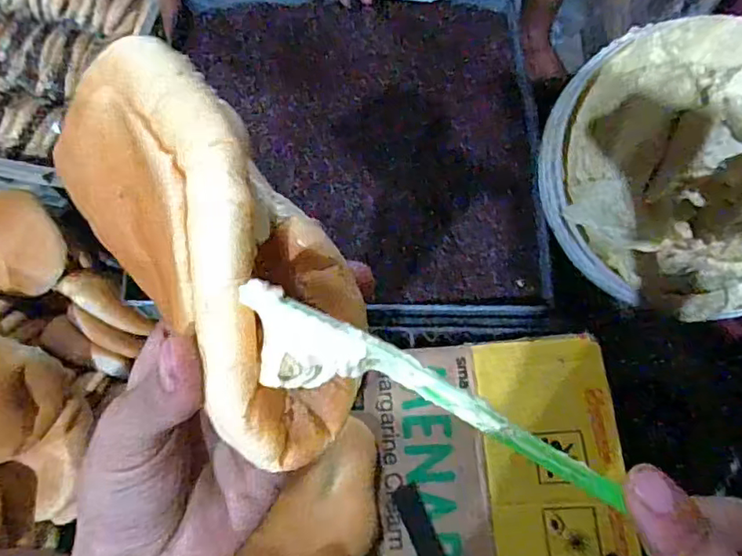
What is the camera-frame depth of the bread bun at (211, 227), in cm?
16.9
